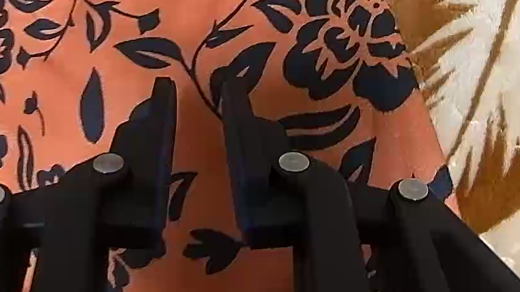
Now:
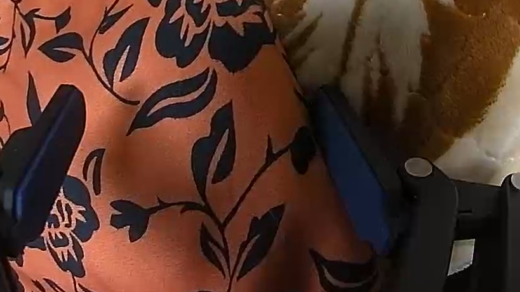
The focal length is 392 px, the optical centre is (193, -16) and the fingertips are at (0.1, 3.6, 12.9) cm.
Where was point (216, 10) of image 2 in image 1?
[368, 50]
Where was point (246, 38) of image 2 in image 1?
[400, 80]
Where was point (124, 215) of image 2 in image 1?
[205, 246]
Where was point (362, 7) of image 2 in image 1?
[490, 69]
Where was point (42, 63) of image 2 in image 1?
[119, 64]
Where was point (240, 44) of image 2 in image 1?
[393, 85]
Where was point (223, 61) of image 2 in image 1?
[370, 99]
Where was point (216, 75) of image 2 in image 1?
[359, 112]
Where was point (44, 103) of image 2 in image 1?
[122, 108]
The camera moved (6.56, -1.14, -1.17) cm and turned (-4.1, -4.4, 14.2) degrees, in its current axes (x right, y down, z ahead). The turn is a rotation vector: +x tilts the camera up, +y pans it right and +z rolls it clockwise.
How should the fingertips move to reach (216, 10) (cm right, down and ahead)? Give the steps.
In image 1: (368, 50)
Lens distortion: too large to triangulate
Estimated depth ≈ 13.4 cm
Right of the camera = (x − centre x) × depth / focal length = (216 − 193) × 13.4 / 392 = 0.8 cm
Down from the camera = (y − centre y) × depth / focal length = (10 − (-16)) × 13.4 / 392 = 0.9 cm
Offset = (right, down, depth) − fingertips = (0.8, 0.9, 13.4) − (0.1, 3.6, 12.9) = (0.7, -2.7, 0.5) cm
Between the fingers? no
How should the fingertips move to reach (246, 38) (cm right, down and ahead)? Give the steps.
In image 1: (400, 80)
Lens distortion: too large to triangulate
Estimated depth ≈ 12.2 cm
Right of the camera = (x − centre x) × depth / focal length = (246 − 193) × 12.2 / 392 = 1.6 cm
Down from the camera = (y − centre y) × depth / focal length = (38 − (-16)) × 12.2 / 392 = 1.7 cm
Offset = (right, down, depth) − fingertips = (1.6, 1.7, 12.2) − (0.1, 3.6, 12.9) = (1.5, -1.9, -0.7) cm
Between the fingers? no
